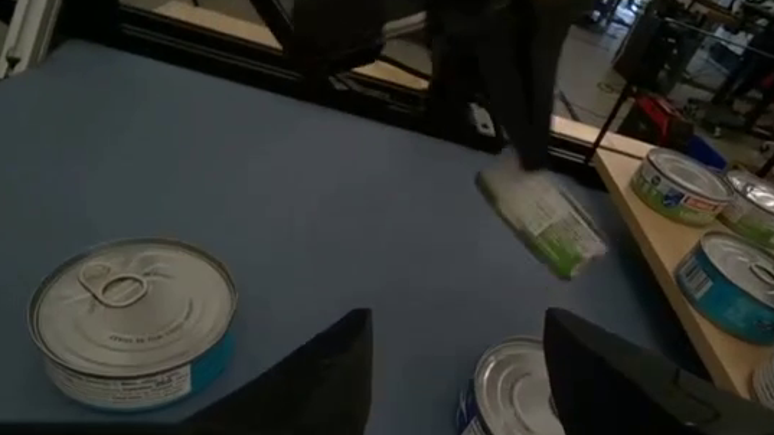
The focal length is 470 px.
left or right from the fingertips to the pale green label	right
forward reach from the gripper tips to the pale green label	0.129 metres
